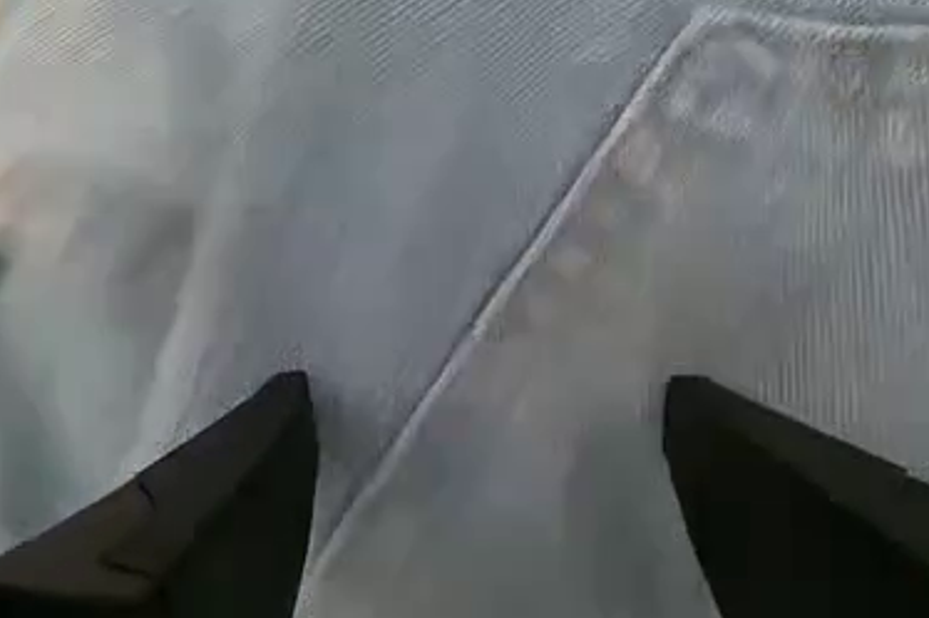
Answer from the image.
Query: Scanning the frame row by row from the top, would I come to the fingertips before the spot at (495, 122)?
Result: no
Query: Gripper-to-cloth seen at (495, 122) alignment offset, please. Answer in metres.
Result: 0.001m left; 0.036m up
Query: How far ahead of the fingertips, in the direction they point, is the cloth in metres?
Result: 0.016m
